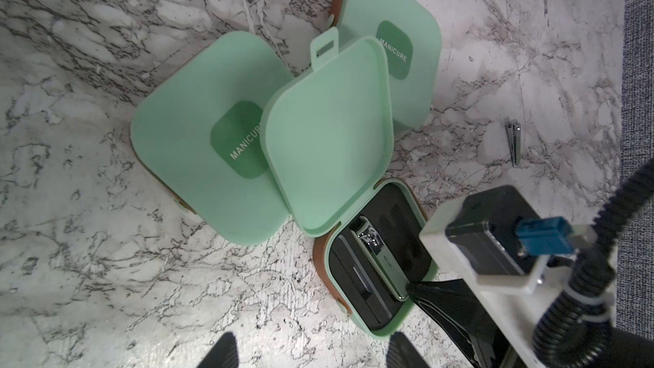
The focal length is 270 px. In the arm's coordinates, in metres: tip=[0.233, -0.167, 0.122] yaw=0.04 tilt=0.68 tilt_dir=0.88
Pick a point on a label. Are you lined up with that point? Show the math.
Label: at (395, 41)
Where the gripper would land if it went straight down: (232, 270)
Gap right in the image: about 0.127 m
Gap up in the image: about 0.169 m
Image right, in the arm's axes = (cos(yaw), sin(yaw)) = (cos(0.04), sin(0.04)) = (0.999, 0.040)
Image up, in the arm's axes = (-sin(yaw), cos(yaw)) = (-0.040, 0.999)
Move = gap right * image right + gap up * image up = 0.127 * (0.999, 0.040) + 0.169 * (-0.040, 0.999) = (0.120, 0.174) m
Goal = tip + move = (0.233, -0.167) + (0.120, 0.174) = (0.353, 0.007) m
Length of the move = sqrt(0.120^2 + 0.174^2) = 0.211 m
Lined up (within 0.02 m)? 0.211 >= 0.02, so no
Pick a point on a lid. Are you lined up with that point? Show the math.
Lid: at (327, 134)
Where the gripper would land if it went straight down: (232, 270)
Gap right in the image: about 0.050 m
Gap up in the image: about 0.086 m
Image right, in the arm's axes = (cos(yaw), sin(yaw)) = (cos(0.04), sin(0.04)) = (0.999, 0.040)
Image up, in the arm's axes = (-sin(yaw), cos(yaw)) = (-0.040, 0.999)
Move = gap right * image right + gap up * image up = 0.050 * (0.999, 0.040) + 0.086 * (-0.040, 0.999) = (0.047, 0.088) m
Goal = tip + move = (0.233, -0.167) + (0.047, 0.088) = (0.280, -0.079) m
Length of the move = sqrt(0.047^2 + 0.088^2) = 0.100 m
Lined up (within 0.02 m)? 0.100 >= 0.02, so no
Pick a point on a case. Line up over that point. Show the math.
Case: at (373, 9)
Where the gripper would land if it went straight down: (232, 270)
Gap right in the image: about 0.105 m
Gap up in the image: about 0.188 m
Image right, in the arm's axes = (cos(yaw), sin(yaw)) = (cos(0.04), sin(0.04)) = (0.999, 0.040)
Image up, in the arm's axes = (-sin(yaw), cos(yaw)) = (-0.040, 0.999)
Move = gap right * image right + gap up * image up = 0.105 * (0.999, 0.040) + 0.188 * (-0.040, 0.999) = (0.097, 0.192) m
Goal = tip + move = (0.233, -0.167) + (0.097, 0.192) = (0.330, 0.025) m
Length of the move = sqrt(0.097^2 + 0.192^2) = 0.215 m
Lined up to begin with (within 0.02 m)? 0.215 >= 0.02, so no
